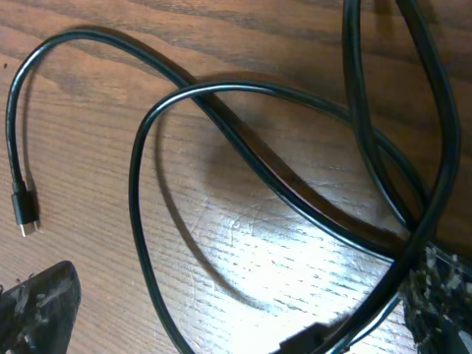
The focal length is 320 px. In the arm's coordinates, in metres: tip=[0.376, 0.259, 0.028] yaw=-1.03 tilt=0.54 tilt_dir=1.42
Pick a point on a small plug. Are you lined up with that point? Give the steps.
Small plug: pixel (27, 214)
Spot straight below the gripper: (268, 254)
Error right in the picture ≈ -0.142 m
Error up in the picture ≈ 0.002 m
Picture right, in the arm's axes = (cos(yaw), sin(yaw)) = (cos(-1.03), sin(-1.03)) = (0.515, -0.857)
Picture up, in the arm's axes = (-sin(yaw), cos(yaw)) = (0.857, 0.515)
Move = error right * picture right + error up * picture up = -0.142 * (0.515, -0.857) + 0.002 * (0.857, 0.515) = (-0.071, 0.123) m
Target = tip + move = (0.376, 0.259) + (-0.071, 0.123) = (0.305, 0.382) m
Length of the move = sqrt((-0.071)^2 + 0.123^2) = 0.142 m
Lined up (within 0.02 m)? 0.142 >= 0.02, so no
